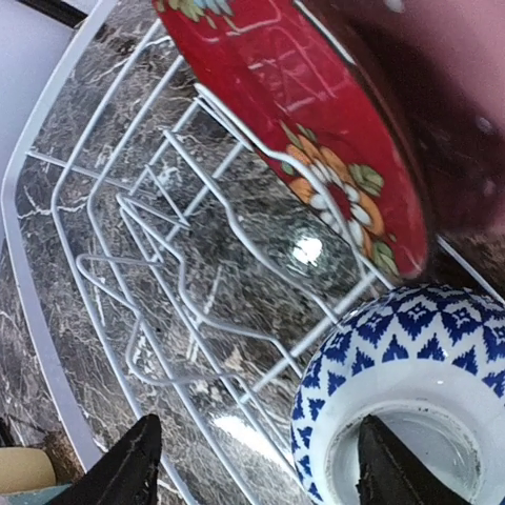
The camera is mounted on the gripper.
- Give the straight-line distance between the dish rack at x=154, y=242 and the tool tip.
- 208 mm.
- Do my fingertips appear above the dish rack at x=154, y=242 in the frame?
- No.
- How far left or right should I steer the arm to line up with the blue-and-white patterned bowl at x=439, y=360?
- 50 mm right.
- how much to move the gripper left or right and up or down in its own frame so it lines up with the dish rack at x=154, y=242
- 84 mm left, 23 mm down.
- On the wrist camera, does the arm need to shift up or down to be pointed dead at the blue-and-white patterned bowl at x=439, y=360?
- Up.
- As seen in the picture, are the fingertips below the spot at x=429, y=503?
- No.
